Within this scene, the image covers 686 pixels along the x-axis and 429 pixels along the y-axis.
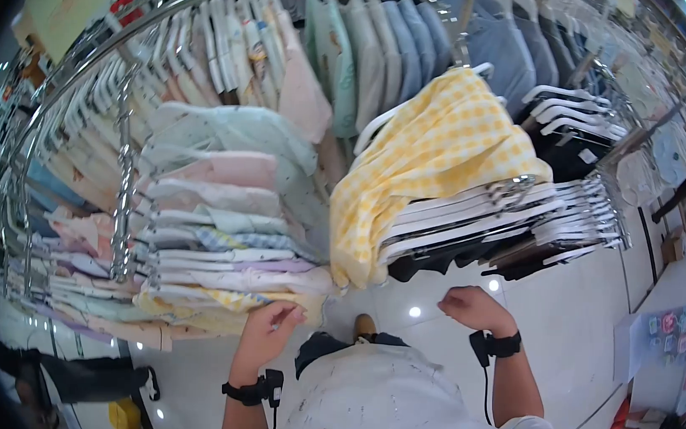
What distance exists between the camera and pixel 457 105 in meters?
0.264

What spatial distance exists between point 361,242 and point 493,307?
260 millimetres

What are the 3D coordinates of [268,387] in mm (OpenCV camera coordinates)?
(-125, 283, 343)

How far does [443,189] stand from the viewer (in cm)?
32.1

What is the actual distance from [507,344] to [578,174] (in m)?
0.449

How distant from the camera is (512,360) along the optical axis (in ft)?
1.007

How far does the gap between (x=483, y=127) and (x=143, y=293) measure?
568 mm

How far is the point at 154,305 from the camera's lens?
0.361 meters

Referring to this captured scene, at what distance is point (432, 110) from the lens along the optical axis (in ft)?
0.951

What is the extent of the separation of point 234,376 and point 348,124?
582 mm

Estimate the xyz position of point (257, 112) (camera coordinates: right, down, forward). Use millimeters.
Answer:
(-158, -184, 430)

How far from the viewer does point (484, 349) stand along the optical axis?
352 millimetres

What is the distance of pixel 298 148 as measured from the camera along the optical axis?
528mm

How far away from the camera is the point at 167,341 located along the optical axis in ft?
1.750

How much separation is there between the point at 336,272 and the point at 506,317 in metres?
0.327

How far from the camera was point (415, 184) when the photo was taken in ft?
1.039

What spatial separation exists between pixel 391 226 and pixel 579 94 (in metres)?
0.575

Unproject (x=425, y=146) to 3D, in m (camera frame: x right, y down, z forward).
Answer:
(0.094, -0.078, 0.279)
